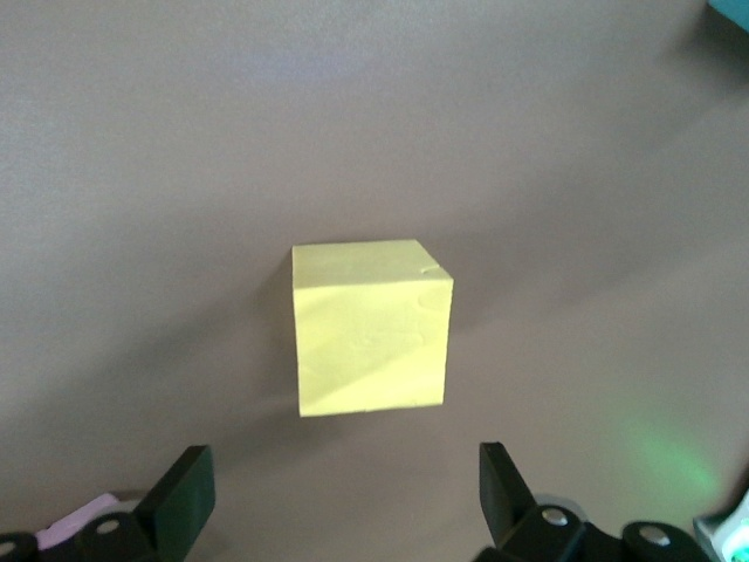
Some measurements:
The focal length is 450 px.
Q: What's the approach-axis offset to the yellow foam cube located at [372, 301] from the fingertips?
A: 0.018 m
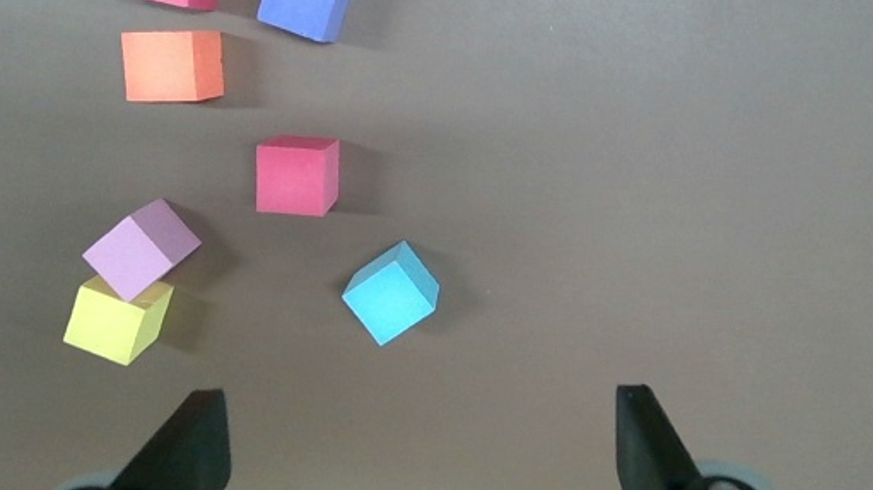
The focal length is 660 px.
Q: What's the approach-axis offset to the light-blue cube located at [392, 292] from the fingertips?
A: 0.415 m
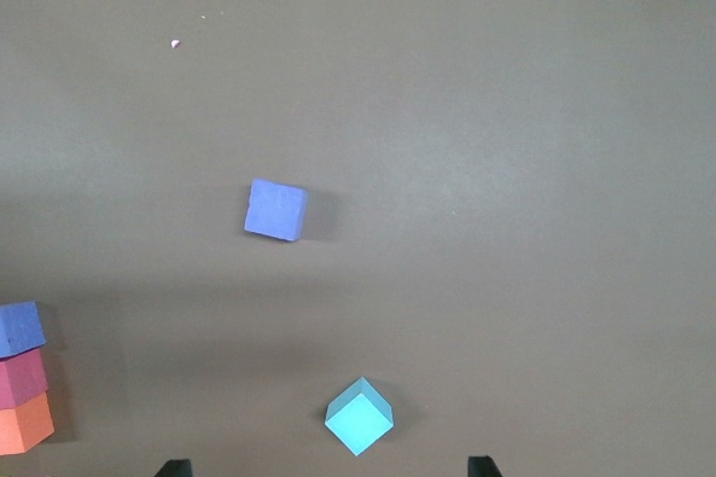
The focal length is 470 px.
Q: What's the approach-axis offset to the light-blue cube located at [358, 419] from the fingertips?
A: 0.392 m
